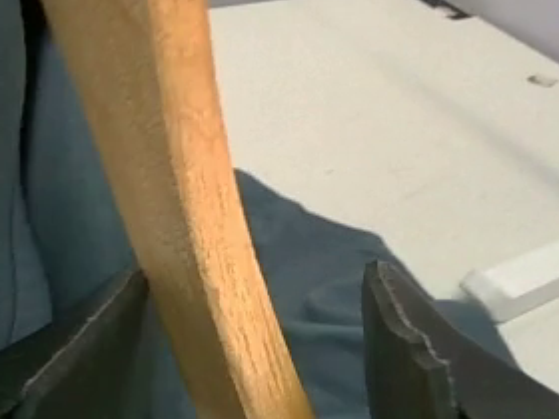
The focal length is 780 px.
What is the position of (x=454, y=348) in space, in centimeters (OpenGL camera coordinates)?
(2.3, -1.8, -10.1)

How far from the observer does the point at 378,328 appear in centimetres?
12.6

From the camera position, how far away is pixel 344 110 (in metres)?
0.70

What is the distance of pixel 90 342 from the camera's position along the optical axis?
0.343ft

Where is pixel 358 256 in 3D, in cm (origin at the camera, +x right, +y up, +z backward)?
(5.3, -3.1, -52.3)

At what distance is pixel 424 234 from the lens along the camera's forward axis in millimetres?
565

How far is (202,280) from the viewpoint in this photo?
117mm

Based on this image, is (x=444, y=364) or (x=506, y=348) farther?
(x=506, y=348)

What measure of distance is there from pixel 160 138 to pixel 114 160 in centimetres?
1.9

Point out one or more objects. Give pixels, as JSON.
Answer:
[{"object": "hanger", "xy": [134, 44]}]

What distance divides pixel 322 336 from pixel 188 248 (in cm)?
33.5

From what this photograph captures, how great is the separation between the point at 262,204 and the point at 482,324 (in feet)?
0.56

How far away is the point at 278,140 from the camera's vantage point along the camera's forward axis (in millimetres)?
648

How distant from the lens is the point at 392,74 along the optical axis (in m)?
0.77

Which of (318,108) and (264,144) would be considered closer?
(264,144)

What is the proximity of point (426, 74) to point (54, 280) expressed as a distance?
0.66 metres

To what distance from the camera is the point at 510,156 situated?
2.182ft

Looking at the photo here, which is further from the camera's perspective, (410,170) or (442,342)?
(410,170)
